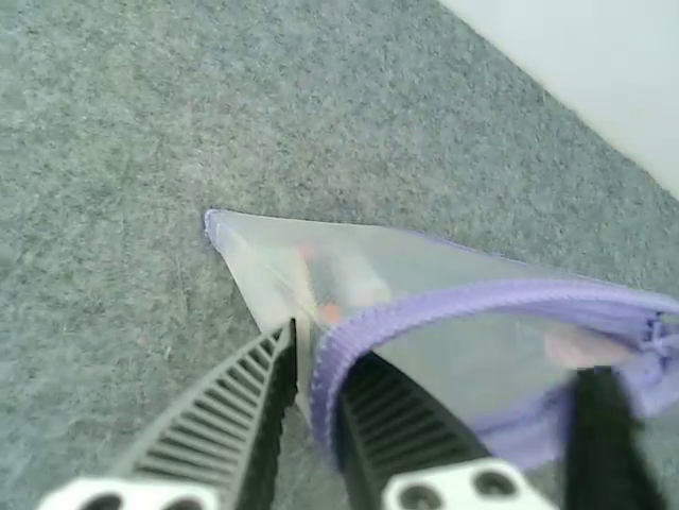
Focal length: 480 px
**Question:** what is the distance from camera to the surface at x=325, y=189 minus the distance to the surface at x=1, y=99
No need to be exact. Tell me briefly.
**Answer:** About 8 cm.

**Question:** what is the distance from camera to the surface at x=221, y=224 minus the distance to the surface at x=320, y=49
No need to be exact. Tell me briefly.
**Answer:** About -8 cm.

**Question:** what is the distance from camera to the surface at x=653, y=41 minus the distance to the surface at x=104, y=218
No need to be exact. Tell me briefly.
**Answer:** About 12 cm.

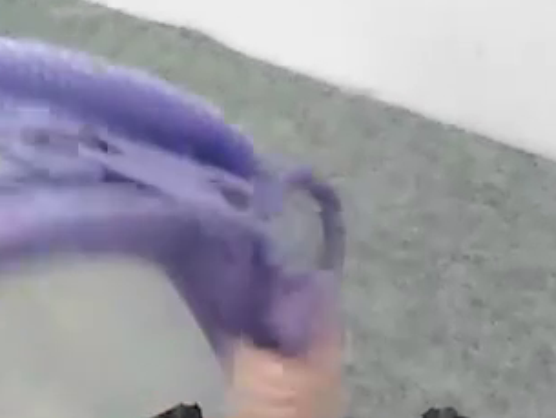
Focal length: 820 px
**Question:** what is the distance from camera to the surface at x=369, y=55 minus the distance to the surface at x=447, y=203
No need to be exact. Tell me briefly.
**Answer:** About 8 cm.

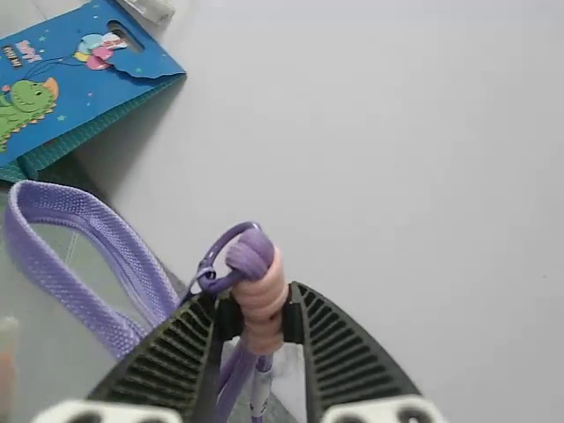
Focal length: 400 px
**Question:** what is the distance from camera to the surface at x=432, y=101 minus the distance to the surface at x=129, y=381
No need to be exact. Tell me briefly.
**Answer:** About 32 cm.

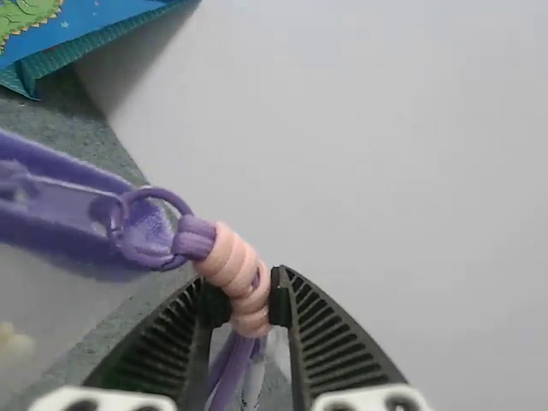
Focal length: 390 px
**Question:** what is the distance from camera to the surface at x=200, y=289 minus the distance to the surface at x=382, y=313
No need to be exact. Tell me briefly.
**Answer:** About -31 cm.

